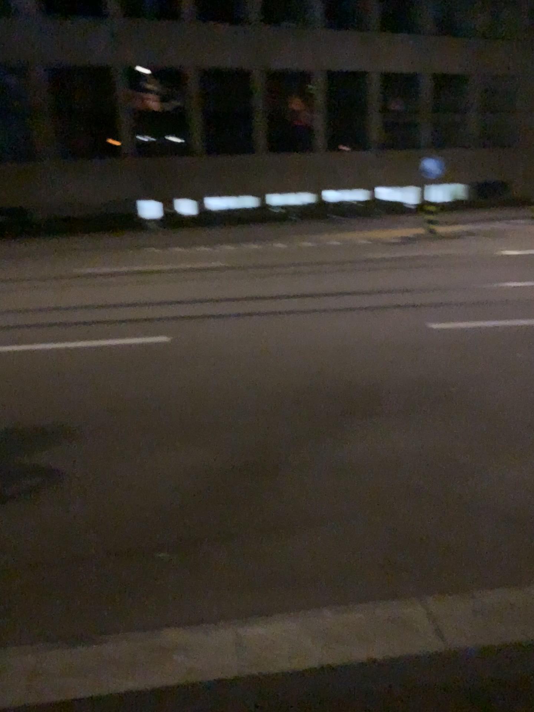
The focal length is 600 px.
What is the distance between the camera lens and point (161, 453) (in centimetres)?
388

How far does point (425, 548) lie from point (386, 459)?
88 cm

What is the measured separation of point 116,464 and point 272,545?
134 centimetres

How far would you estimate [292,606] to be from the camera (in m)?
2.43

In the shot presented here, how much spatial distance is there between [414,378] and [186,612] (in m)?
2.87

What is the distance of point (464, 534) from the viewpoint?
286cm

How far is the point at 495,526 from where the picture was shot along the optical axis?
115 inches

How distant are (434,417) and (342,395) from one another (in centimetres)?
73

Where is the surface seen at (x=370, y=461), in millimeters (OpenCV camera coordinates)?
(626, 683, 3596)

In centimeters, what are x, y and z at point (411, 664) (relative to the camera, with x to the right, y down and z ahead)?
(49, 105, 199)

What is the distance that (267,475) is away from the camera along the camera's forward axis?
352 cm

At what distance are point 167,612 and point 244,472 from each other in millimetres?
1211

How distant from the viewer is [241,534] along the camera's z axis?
296cm

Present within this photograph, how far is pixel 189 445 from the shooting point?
397 cm

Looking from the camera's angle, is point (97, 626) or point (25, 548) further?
point (25, 548)

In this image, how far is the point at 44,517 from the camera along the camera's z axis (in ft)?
10.6

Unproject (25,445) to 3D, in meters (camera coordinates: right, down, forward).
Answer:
(-1.67, 0.67, 4.14)

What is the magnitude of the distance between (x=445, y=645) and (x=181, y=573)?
46.8 inches

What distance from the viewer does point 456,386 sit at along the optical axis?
4559 millimetres
